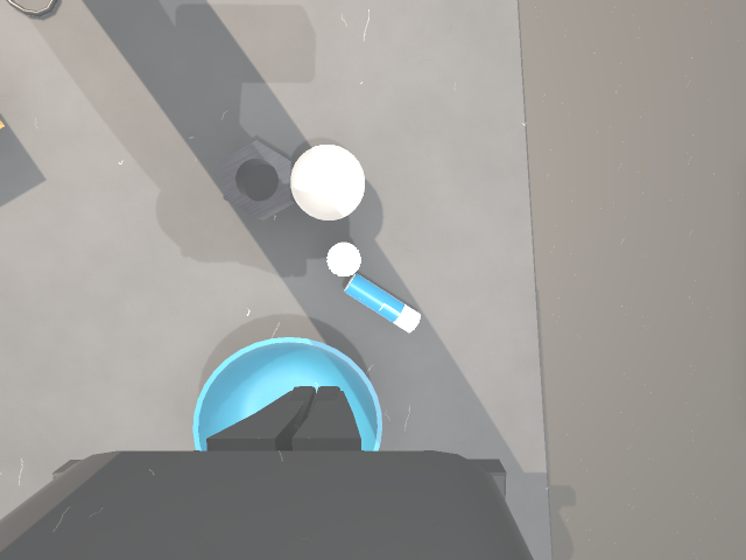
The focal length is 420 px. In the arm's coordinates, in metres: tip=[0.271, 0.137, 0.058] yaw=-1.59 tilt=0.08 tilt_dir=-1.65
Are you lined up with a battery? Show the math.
Battery: at (382, 302)
Spot straight below the gripper: (328, 324)
Gap right in the picture ≈ 0.035 m
Gap up in the picture ≈ 0.017 m
Picture right, in the arm's axes = (cos(yaw), sin(yaw)) = (cos(-1.59), sin(-1.59)) = (-0.019, -1.000)
Picture up, in the arm's axes = (-sin(yaw), cos(yaw)) = (1.000, -0.019)
Move = gap right × picture right + gap up × picture up = 0.035 × (-0.019, -1.000) + 0.017 × (1.000, -0.019) = (0.016, -0.035) m
Target = tip + move = (0.271, 0.137) + (0.016, -0.035) = (0.287, 0.102) m
Distance to move = √(0.016² + (-0.035)²) = 0.038 m
Lined up (within 0.02 m)? 0.038 ≥ 0.02, so no
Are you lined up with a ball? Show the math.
Ball: at (328, 182)
Spot straight below the gripper: (328, 324)
Gap right in the picture ≈ 0.002 m
Gap up in the picture ≈ 0.086 m
Picture right, in the arm's axes = (cos(yaw), sin(yaw)) = (cos(-1.59), sin(-1.59)) = (-0.019, -1.000)
Picture up, in the arm's axes = (-sin(yaw), cos(yaw)) = (1.000, -0.019)
Move = gap right × picture right + gap up × picture up = 0.002 × (-0.019, -1.000) + 0.086 × (1.000, -0.019) = (0.086, -0.004) m
Target = tip + move = (0.271, 0.137) + (0.086, -0.004) = (0.357, 0.133) m
Distance to move = √(0.086² + (-0.004)²) = 0.086 m
Lined up (within 0.02 m)? 0.086 ≥ 0.02, so no
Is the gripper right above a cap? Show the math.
Cap: at (344, 259)
Spot straight below the gripper: (328, 324)
Gap right in the picture ≈ 0.011 m
Gap up in the picture ≈ 0.044 m
Picture right, in the arm's axes = (cos(yaw), sin(yaw)) = (cos(-1.59), sin(-1.59)) = (-0.019, -1.000)
Picture up, in the arm's axes = (-sin(yaw), cos(yaw)) = (1.000, -0.019)
Move = gap right × picture right + gap up × picture up = 0.011 × (-0.019, -1.000) + 0.044 × (1.000, -0.019) = (0.044, -0.012) m
Target = tip + move = (0.271, 0.137) + (0.044, -0.012) = (0.315, 0.125) m
Distance to move = √(0.044² + (-0.012)²) = 0.046 m
Lined up (within 0.02 m)? 0.046 ≥ 0.02, so no
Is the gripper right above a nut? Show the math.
Nut: at (239, 172)
Spot straight below the gripper: (328, 324)
Gap right in the picture ≈ -0.050 m
Gap up in the picture ≈ 0.095 m
Picture right, in the arm's axes = (cos(yaw), sin(yaw)) = (cos(-1.59), sin(-1.59)) = (-0.019, -1.000)
Picture up, in the arm's axes = (-sin(yaw), cos(yaw)) = (1.000, -0.019)
Move = gap right × picture right + gap up × picture up = -0.050 × (-0.019, -1.000) + 0.095 × (1.000, -0.019) = (0.096, 0.048) m
Target = tip + move = (0.271, 0.137) + (0.096, 0.048) = (0.367, 0.185) m
Distance to move = √(0.096² + 0.048²) = 0.107 m
Lined up (within 0.02 m)? 0.107 ≥ 0.02, so no
